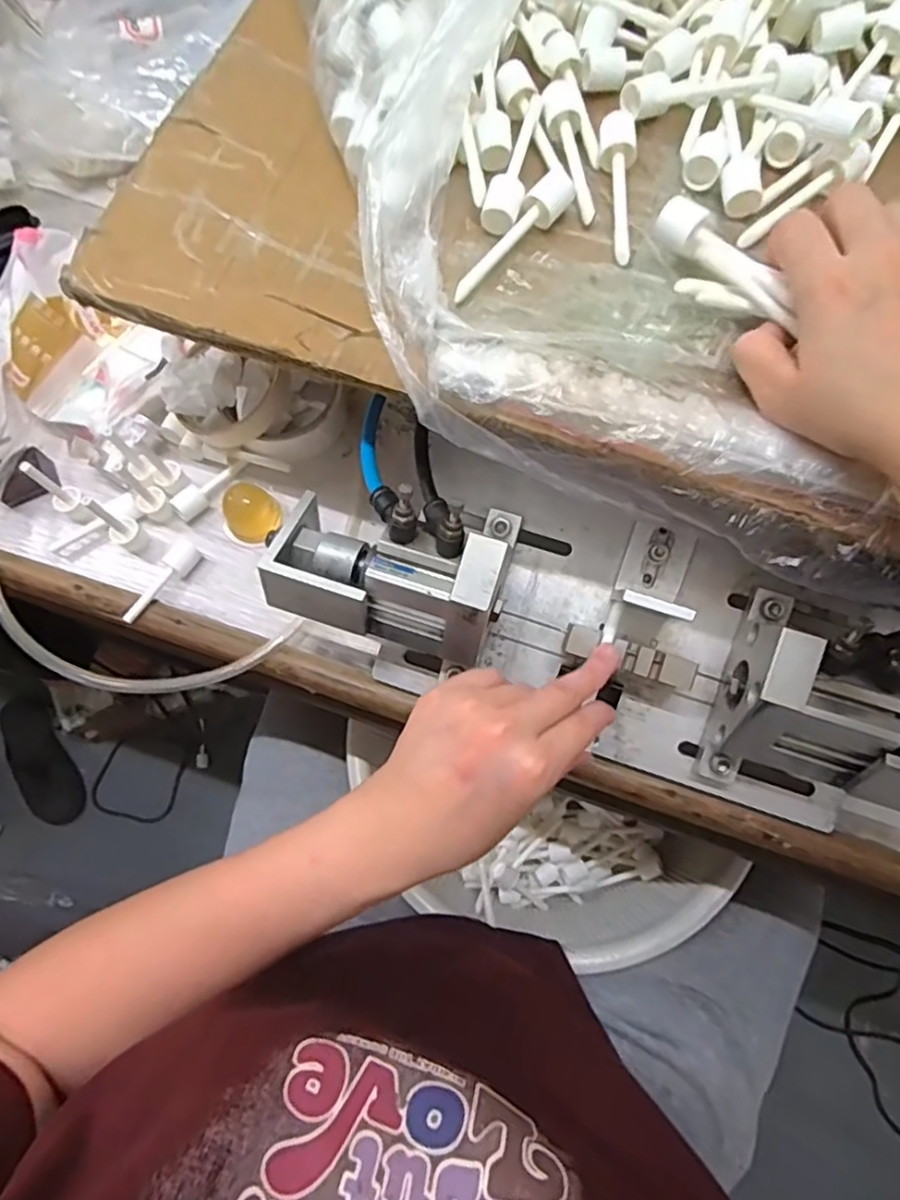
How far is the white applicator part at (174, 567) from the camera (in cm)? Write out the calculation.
Edges: (194, 545), (124, 622)
True size: about 7.0 cm
Size in pixels = sqrt((194 - 124)^2 + (622 - 545)^2) = 104 px
Focal length: about 650 px
Distance from the camera = focal length * true size / size in pixels = 650 * 7.0 / 104 = 43.8 cm
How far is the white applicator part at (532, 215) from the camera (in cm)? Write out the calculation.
Edges: (453, 298), (571, 180)
True size: about 8.4 cm
Size in pixels = sqrt((571 - 453)^2 + (298 - 180)^2) = 167 px
Distance from the camera = focal length * true size / size in pixels = 650 * 8.4 / 167 = 32.7 cm
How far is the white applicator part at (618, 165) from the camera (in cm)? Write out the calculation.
Edges: (619, 108), (618, 264)
True size: about 7.8 cm
Size in pixels = sqrt((619 - 618)^2 + (264 - 108)^2) = 156 px
Distance from the camera = focal length * true size / size in pixels = 650 * 7.8 / 156 = 32.5 cm
